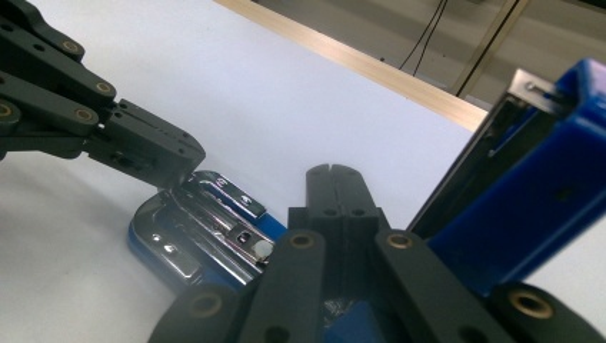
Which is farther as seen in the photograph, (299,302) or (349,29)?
(349,29)

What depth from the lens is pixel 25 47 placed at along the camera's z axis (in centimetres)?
11.2

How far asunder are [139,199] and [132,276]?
0.045 metres

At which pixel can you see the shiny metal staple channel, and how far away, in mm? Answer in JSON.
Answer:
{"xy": [207, 220], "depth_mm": 149}

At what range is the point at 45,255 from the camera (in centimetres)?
14.2

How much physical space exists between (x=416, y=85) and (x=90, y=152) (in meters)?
0.346

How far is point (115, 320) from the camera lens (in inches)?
5.07

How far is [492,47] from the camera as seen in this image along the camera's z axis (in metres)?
1.175

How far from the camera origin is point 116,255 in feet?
0.485

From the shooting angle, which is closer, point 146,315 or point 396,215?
point 146,315

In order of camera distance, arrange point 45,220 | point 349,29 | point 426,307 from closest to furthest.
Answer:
point 426,307, point 45,220, point 349,29

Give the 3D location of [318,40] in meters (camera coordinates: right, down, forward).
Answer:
(0.020, -0.170, 0.405)

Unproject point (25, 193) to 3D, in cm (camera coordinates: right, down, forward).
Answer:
(-14.5, 1.2, 16.1)

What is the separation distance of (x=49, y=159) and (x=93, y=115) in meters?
0.096

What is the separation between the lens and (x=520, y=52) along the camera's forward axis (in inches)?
44.98

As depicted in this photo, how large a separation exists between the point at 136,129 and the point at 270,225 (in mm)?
76

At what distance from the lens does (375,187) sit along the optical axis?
0.212 m

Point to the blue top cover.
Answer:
(528,193)

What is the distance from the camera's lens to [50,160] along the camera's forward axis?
177mm
